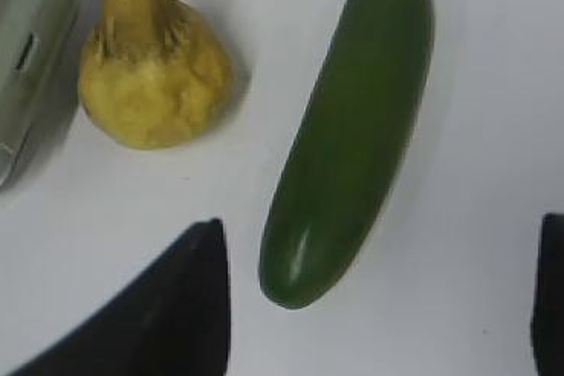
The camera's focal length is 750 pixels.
From the lens, the yellow pear is about 12.5 in away.
From the lens, the dark green cucumber is about 12.9 in away.
A grasp on the yellow pear requires a jaw opening of about 2.5 in.
